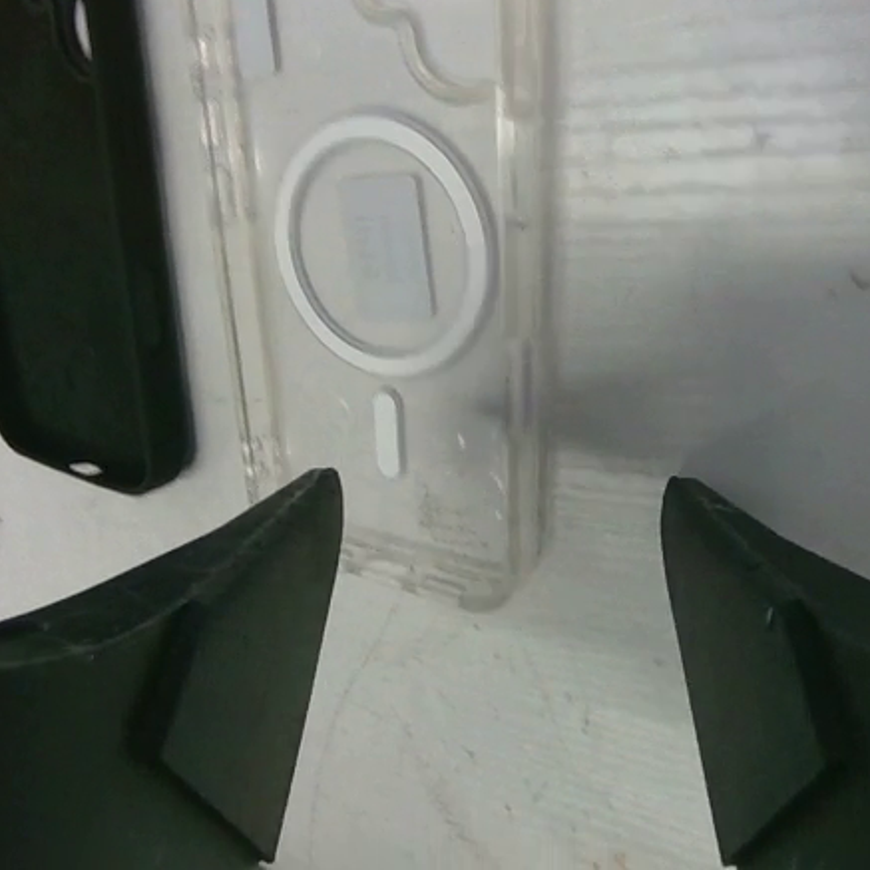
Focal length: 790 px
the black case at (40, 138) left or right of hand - left
